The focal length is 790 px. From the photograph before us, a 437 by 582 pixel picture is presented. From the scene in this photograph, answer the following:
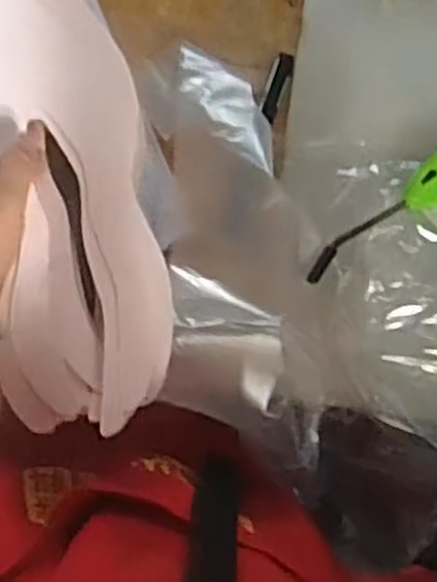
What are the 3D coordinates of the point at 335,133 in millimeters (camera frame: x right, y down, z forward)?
(87, -118, 581)

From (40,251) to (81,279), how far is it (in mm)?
38

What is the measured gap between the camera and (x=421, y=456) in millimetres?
590

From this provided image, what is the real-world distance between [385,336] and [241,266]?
4.79 inches

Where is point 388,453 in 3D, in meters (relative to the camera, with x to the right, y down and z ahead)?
(0.123, 0.115, 0.604)

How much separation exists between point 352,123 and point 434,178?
72 mm

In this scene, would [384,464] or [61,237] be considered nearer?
[61,237]

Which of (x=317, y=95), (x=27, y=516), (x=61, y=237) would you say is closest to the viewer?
(x=61, y=237)

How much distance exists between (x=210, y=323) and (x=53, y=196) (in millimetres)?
135

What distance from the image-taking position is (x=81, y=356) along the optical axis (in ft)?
1.58

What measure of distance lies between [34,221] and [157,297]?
0.09 m

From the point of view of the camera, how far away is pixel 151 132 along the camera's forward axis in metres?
0.57

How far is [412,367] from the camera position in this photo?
23.44 inches

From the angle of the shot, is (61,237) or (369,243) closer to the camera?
(61,237)

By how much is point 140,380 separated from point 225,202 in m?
0.14

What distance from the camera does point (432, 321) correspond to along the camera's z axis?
595mm

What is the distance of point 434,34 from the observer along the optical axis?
58.5cm

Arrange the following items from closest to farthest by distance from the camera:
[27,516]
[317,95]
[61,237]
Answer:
[61,237] → [27,516] → [317,95]

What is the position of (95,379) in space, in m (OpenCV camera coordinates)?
(-0.074, 0.051, 0.483)

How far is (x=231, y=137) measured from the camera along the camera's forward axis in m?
0.54

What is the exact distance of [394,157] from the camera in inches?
23.13

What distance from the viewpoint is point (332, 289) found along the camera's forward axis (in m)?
0.57

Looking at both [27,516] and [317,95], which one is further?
[317,95]
